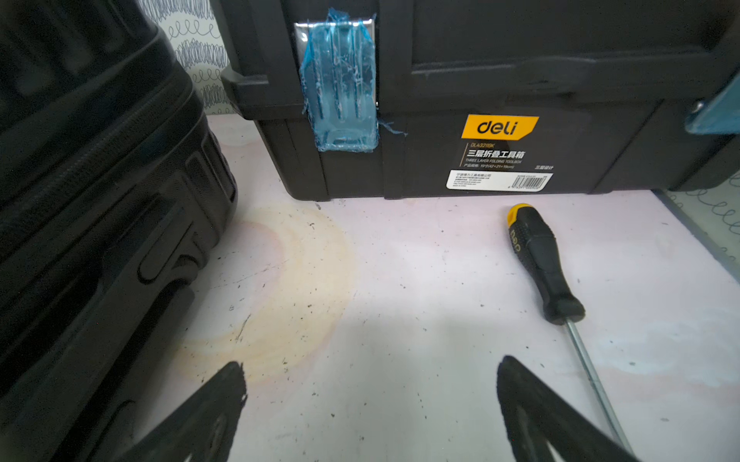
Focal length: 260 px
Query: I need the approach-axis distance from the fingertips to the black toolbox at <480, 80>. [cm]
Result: Around 11.7 centimeters to go.
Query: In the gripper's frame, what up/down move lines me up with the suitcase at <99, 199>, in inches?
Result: You'd move 1.8 inches up.
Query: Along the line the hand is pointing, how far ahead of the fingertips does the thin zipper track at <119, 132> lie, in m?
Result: 0.063 meters more.
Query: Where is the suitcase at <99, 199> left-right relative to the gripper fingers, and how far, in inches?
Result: Maybe 4.7 inches left.
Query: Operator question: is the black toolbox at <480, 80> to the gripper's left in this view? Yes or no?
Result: no
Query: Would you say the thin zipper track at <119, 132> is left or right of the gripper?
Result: From what I can see, left.
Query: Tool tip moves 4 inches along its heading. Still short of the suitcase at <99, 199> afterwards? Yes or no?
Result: no
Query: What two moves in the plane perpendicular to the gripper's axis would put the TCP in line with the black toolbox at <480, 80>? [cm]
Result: It's 6.9 centimeters right and 9.2 centimeters up.
